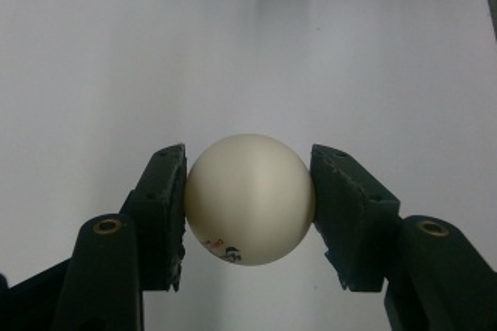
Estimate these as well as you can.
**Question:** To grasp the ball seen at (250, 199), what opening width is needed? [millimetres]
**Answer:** 33

